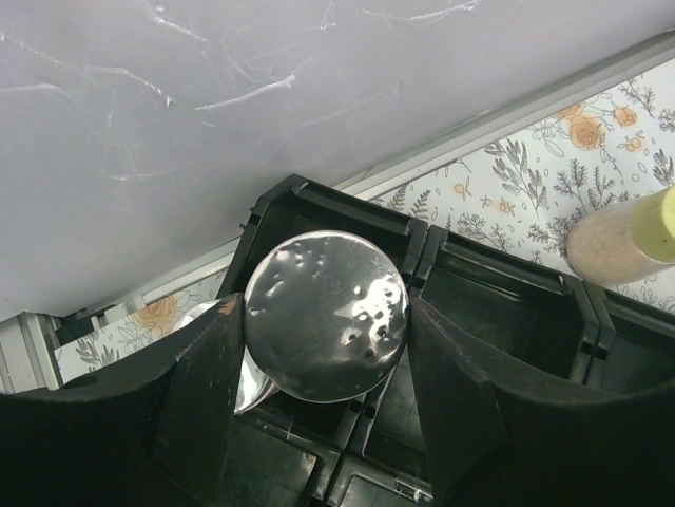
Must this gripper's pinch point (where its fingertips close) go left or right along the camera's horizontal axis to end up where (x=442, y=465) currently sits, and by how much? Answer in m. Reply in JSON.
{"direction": "right", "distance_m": 0.030}

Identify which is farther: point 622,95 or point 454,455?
point 622,95

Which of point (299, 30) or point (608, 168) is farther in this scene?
point (608, 168)

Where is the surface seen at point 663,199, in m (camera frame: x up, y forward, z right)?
(0.035, 0.245, 0.200)

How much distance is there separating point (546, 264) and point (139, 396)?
35.1 cm

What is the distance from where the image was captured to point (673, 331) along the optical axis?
0.289m

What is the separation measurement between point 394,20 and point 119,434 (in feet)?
0.794

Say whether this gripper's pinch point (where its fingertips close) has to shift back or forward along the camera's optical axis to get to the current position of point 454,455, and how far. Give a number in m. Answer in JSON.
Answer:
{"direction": "back", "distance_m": 0.055}

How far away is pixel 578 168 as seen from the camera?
1.179 ft

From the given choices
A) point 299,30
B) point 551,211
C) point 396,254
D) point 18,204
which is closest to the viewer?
point 299,30

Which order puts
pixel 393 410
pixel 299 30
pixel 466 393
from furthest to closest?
1. pixel 393 410
2. pixel 299 30
3. pixel 466 393

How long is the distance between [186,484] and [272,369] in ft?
0.165

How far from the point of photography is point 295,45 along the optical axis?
0.705ft

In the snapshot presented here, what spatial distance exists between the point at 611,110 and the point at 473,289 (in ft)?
0.687

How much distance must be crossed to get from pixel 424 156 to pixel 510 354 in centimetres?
18.9

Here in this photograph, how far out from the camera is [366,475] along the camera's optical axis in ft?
0.818

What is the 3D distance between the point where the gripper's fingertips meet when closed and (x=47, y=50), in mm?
145

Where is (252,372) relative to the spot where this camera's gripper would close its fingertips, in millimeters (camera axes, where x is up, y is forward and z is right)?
(-38, 52, -36)

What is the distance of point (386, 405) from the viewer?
13.00 inches

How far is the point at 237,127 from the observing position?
0.840 ft

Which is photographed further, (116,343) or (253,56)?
(116,343)

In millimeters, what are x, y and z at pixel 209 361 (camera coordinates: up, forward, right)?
(-27, 107, -31)

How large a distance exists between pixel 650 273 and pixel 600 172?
0.363 feet

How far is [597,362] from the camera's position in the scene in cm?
25.6

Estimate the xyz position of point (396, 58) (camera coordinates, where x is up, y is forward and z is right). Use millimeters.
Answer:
(127, 264, 43)

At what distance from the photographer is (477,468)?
7.9 centimetres

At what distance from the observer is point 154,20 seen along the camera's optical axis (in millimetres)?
166
